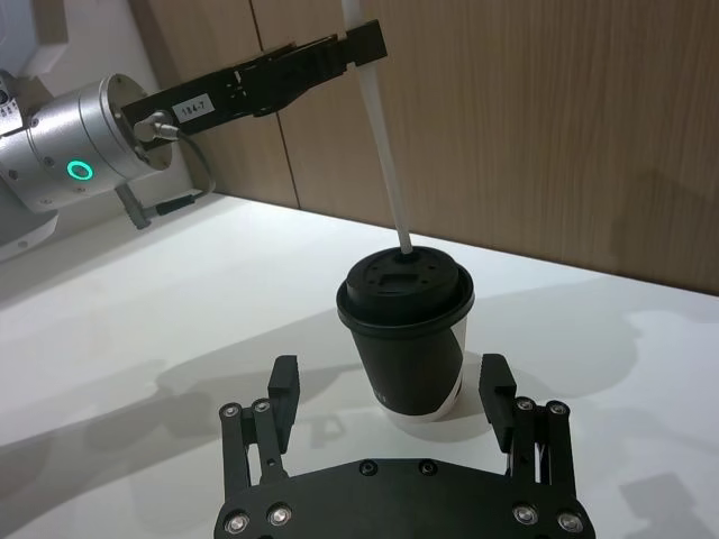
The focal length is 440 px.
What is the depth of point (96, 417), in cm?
37.0
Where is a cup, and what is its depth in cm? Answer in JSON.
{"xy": [402, 303], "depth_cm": 25.6}
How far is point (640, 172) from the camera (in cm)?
36.8
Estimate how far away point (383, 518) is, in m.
0.101
